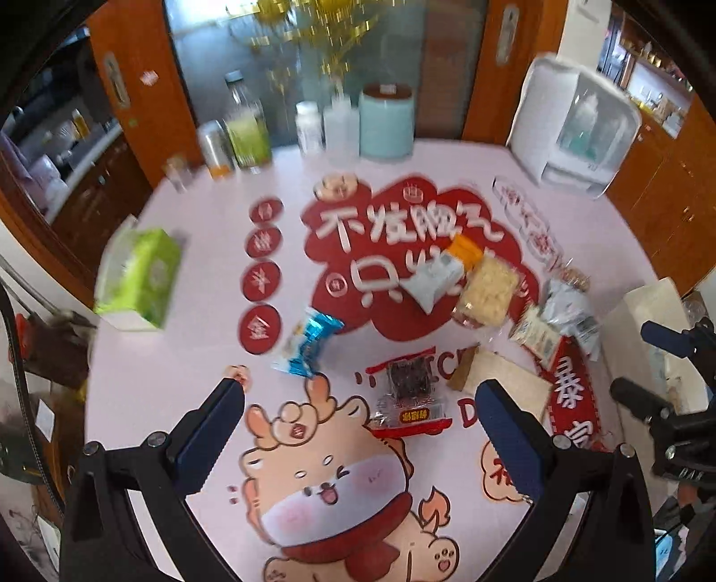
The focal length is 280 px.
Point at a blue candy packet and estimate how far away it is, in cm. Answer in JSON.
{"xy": [302, 350], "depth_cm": 26.8}
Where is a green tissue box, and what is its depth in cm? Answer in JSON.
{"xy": [140, 263], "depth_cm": 27.2}
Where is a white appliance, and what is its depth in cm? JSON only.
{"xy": [563, 150], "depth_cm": 35.1}
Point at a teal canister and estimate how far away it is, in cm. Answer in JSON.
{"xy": [386, 108], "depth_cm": 37.0}
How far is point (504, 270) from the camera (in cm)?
31.0
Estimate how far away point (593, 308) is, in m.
0.25
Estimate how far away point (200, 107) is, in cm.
38.3
